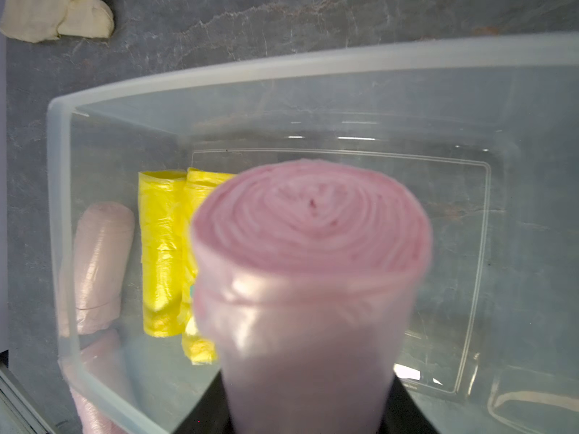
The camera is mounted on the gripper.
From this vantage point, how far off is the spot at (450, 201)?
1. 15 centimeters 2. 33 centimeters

1

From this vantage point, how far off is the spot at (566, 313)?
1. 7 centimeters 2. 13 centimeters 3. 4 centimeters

2

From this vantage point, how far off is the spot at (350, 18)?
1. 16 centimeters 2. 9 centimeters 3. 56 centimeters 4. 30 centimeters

1

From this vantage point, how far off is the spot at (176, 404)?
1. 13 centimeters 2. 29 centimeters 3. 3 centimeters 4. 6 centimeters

2

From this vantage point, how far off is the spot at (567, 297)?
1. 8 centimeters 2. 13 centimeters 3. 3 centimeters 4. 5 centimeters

2

